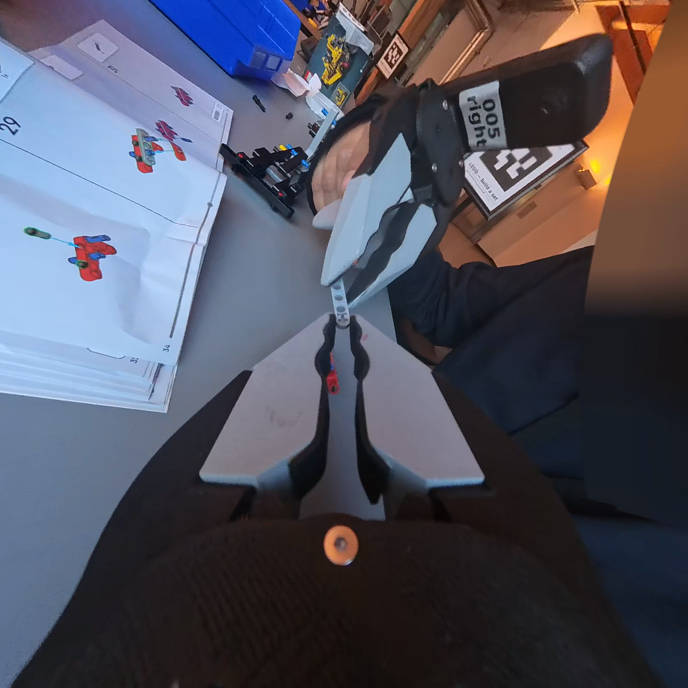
Depth of the thin grey lego beam at x=339, y=300 from the viewer?
Options: 257 mm | 158 mm | 97 mm
Answer: 158 mm
200 mm — is the blue bin at x=238, y=33 closer than that to the camera?
Options: Yes | No
Answer: No
Report the point-to-point distance between the thin grey lego beam at x=339, y=300 and the black partial assembly at x=268, y=171.
Options: 167 mm | 234 mm | 463 mm | 329 mm
Answer: 234 mm
Is pixel x=407, y=206 in excess of 300 mm from the lens?
Options: No | Yes
Answer: No
How far is pixel x=407, y=206 to the open instruction booklet at x=96, y=208?
Options: 129 mm | 256 mm | 92 mm | 182 mm
Answer: 182 mm
Estimate depth: the black partial assembly at x=268, y=171.
Options: 459 mm | 681 mm | 1011 mm | 309 mm
Answer: 309 mm
Can you tell me whether pixel x=19, y=597 or pixel x=405, y=154 is closer to the camera?
Options: pixel x=405, y=154 | pixel x=19, y=597
Answer: pixel x=19, y=597
